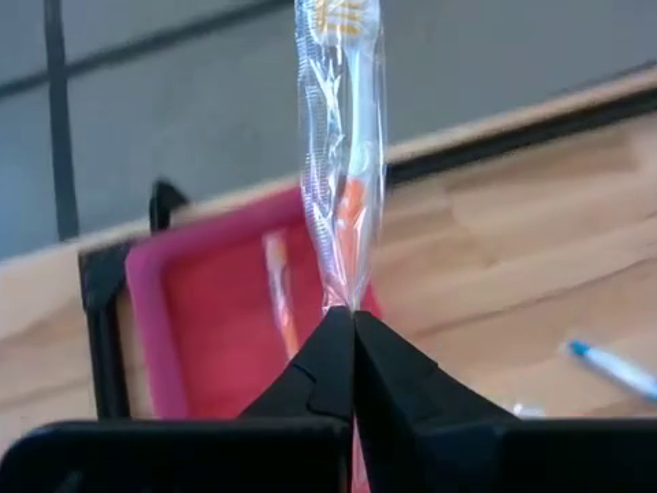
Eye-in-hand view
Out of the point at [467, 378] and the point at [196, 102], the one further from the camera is the point at [196, 102].
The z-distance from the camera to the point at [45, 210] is one hundred forty centimetres.
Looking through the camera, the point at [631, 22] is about one hundred forty-one centimetres away.
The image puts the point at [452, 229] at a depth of forty-one centimetres.
